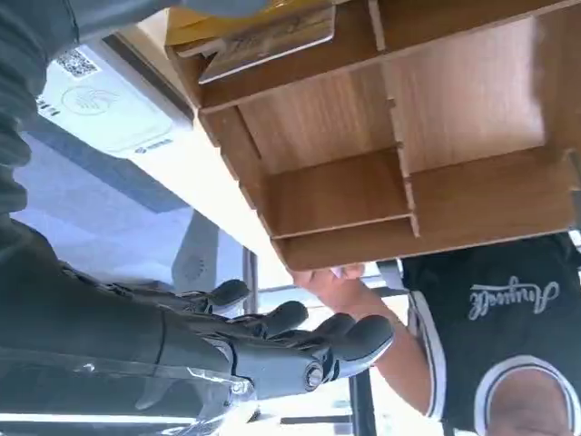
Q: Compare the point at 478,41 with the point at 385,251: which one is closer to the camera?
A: The point at 478,41 is nearer.
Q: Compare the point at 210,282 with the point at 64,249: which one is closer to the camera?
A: The point at 210,282 is nearer.
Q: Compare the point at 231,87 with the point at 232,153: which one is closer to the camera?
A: The point at 231,87 is nearer.
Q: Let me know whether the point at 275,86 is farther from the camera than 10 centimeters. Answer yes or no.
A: Yes
